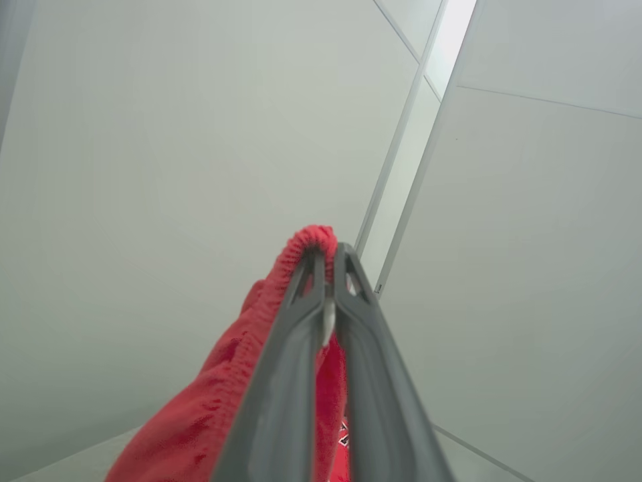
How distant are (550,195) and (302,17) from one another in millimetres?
689

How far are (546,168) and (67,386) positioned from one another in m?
1.090

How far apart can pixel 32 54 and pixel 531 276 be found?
3.249 feet

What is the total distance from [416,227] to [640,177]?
0.500 meters

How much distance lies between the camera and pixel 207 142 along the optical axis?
62.1cm

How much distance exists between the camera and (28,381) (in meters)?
0.540

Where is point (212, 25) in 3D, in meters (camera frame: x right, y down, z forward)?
(-0.182, -0.361, 0.541)

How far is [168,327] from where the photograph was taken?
0.712 meters

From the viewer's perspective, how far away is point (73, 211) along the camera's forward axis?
50.3cm

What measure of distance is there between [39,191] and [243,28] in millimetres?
421

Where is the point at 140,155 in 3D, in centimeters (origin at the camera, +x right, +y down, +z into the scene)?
(-29.5, -14.0, 54.4)

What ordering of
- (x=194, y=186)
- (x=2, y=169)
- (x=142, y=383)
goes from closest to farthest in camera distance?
(x=2, y=169) < (x=194, y=186) < (x=142, y=383)

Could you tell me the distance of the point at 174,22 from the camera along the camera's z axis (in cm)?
50.0

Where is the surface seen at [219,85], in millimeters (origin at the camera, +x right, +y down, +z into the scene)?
(-183, -282, 593)

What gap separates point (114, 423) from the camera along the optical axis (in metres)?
0.694

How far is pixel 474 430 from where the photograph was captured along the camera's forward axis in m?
0.806

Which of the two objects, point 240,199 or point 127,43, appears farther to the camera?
point 240,199

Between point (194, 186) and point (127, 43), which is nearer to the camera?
point (127, 43)

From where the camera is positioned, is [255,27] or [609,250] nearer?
[255,27]

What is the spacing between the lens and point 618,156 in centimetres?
68.1

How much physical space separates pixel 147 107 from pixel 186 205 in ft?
0.609

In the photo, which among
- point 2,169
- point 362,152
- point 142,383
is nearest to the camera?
point 2,169

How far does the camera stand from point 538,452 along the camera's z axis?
0.743 m
